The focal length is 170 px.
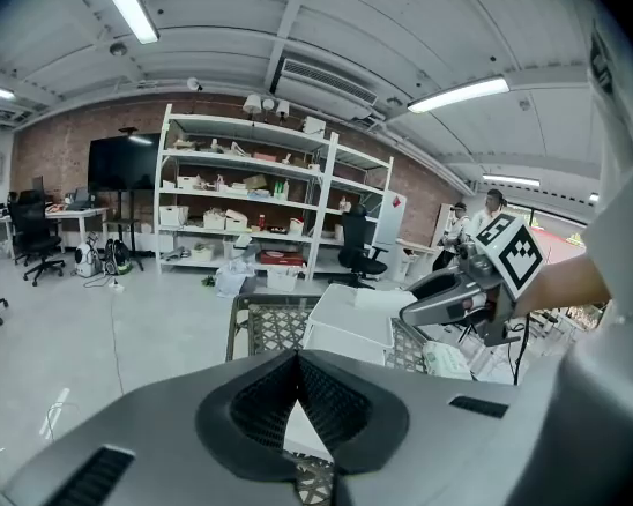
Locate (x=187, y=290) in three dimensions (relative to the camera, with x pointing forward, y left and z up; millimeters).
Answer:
(1530, 1362, -389)

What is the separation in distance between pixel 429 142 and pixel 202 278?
15.417ft

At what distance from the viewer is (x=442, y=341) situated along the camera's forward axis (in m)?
1.528

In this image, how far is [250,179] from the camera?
2.034 metres

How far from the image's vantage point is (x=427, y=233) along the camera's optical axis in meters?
4.134

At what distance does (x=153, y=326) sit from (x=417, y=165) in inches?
196.01

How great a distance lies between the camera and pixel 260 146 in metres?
2.207

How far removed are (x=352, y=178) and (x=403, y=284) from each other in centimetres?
214.4

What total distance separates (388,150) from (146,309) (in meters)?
4.300

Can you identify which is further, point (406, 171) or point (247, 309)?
point (406, 171)

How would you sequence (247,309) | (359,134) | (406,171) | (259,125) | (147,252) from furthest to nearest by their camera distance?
1. (406,171)
2. (359,134)
3. (147,252)
4. (259,125)
5. (247,309)

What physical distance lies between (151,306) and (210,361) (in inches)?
33.58

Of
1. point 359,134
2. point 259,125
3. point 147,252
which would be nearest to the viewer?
point 259,125

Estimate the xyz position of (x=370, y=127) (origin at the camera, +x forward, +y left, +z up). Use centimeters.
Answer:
(252.0, -91.6, 207.1)

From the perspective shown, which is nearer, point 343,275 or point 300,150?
point 300,150

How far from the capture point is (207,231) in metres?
1.745

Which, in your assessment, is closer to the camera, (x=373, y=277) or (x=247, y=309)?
(x=247, y=309)

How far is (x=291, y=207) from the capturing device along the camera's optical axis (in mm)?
2636

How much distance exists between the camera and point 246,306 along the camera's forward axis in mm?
511

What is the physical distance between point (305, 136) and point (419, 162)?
108.20 inches

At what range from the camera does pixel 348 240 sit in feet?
7.182

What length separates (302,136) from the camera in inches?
72.73

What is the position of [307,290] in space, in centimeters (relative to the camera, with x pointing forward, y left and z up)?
(214.6, 10.6, -47.3)
